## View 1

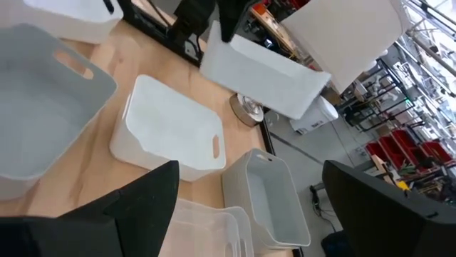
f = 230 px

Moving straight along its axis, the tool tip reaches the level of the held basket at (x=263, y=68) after 9.8 inches.
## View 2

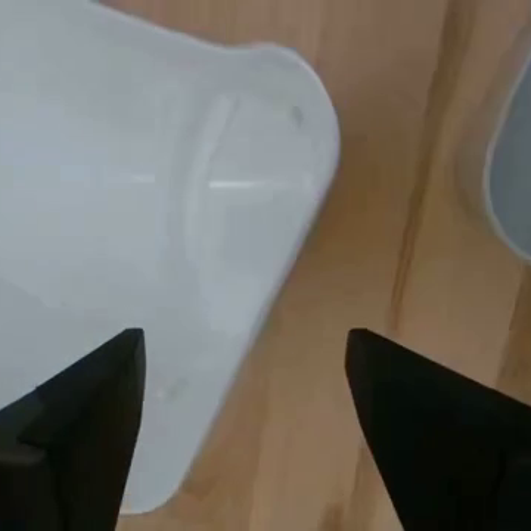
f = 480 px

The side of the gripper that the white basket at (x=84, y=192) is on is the left.
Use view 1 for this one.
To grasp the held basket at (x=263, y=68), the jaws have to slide right.
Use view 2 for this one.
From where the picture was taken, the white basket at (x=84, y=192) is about 9.3 inches away.
